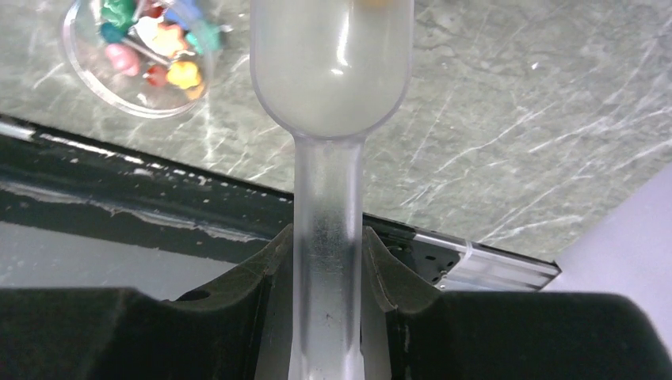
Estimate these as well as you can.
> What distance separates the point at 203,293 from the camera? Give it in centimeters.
Somewhere near 7.3 centimeters.
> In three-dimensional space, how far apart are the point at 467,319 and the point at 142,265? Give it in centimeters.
About 44.9 centimeters, straight-line.
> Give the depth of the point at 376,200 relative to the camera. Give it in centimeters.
38.7 centimeters or so.
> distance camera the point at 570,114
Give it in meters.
That's 0.348 meters.
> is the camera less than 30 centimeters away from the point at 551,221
no
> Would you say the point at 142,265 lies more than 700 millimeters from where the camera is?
no
